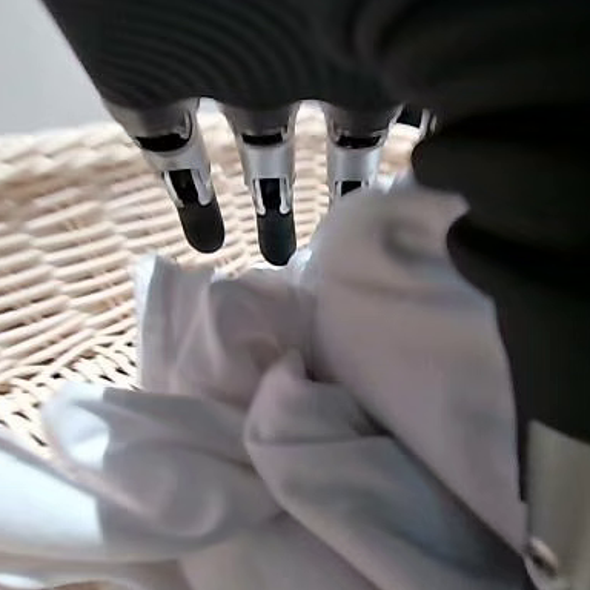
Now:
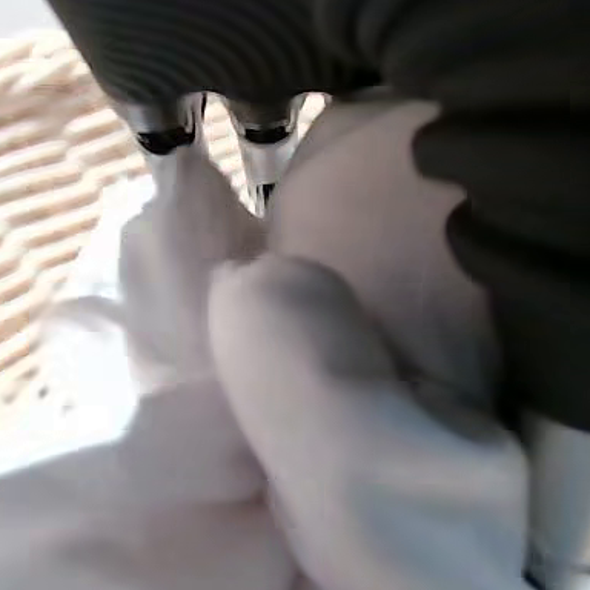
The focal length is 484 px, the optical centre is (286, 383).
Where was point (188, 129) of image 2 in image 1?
on the gripper
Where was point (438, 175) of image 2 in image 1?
on the gripper
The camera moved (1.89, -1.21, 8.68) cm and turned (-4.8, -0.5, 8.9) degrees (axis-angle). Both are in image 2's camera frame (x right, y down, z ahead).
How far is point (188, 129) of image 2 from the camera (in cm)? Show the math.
Same point in image 1: it moves with the camera, so can't triangulate
Depth by eye ≈ 10.8 cm
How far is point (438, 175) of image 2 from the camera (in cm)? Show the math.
Same point in image 1: it moves with the camera, so can't triangulate
Depth by eye ≈ 5.9 cm
